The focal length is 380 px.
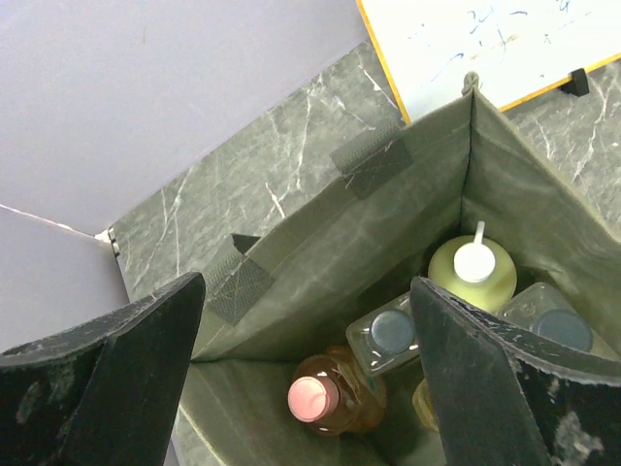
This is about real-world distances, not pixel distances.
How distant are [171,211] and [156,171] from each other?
0.227 feet

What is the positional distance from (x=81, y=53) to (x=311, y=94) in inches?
12.58

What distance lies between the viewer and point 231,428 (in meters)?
0.211

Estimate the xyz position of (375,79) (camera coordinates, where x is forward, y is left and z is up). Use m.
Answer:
(0.578, -0.101, 0.239)

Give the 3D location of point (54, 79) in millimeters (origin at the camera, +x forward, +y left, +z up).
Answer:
(439, 298, 183)

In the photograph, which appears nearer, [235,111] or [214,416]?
[214,416]

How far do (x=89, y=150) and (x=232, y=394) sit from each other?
45.6 cm

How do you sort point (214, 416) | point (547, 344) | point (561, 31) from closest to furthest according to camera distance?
point (547, 344) < point (214, 416) < point (561, 31)

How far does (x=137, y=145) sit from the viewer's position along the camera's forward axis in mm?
568

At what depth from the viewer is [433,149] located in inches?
9.06

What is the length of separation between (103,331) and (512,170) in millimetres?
238

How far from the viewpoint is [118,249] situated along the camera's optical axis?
0.650 meters

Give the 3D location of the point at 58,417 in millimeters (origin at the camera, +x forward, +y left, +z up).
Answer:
(68, 45, -33)

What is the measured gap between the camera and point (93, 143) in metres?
0.531

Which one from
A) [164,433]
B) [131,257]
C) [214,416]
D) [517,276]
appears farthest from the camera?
[131,257]

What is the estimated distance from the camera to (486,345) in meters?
0.087

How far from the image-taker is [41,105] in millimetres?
455

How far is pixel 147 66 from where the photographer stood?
0.479 meters

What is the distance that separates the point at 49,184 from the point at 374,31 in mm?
501

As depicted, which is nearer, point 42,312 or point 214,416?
point 214,416

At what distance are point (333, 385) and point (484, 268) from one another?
14.7cm

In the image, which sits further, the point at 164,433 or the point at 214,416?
the point at 214,416

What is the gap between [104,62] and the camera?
0.450 metres
